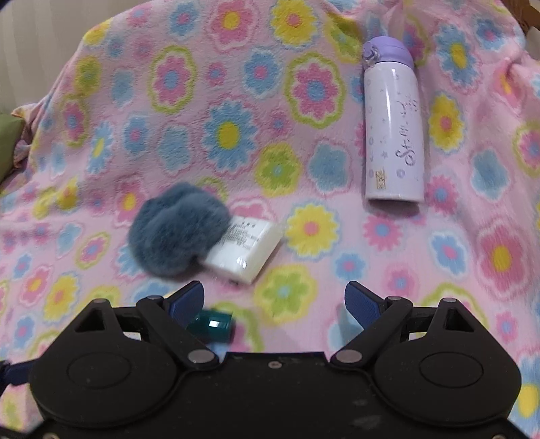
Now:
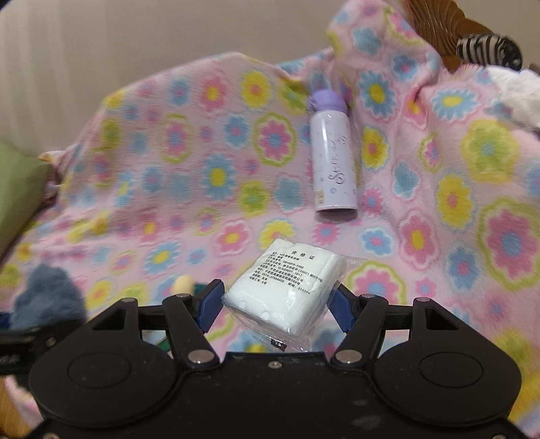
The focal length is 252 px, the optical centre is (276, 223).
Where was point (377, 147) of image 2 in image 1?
[452, 123]
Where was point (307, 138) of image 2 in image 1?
[359, 95]
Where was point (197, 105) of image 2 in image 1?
[207, 34]
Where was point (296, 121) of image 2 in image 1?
[346, 70]
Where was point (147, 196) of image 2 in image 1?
[128, 157]
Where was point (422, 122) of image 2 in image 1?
[515, 106]
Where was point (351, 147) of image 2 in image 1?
[421, 116]
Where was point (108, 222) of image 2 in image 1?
[78, 192]
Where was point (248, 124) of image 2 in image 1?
[279, 65]
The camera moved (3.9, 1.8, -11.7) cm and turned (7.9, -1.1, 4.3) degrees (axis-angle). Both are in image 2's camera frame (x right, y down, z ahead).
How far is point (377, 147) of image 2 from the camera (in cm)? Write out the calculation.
In image 1: (452, 123)
Lens distortion: too large to triangulate
Depth ≈ 33.7 cm
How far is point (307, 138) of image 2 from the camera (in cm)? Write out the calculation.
In image 1: (359, 95)
Lens distortion: too large to triangulate
Depth ≈ 38.2 cm
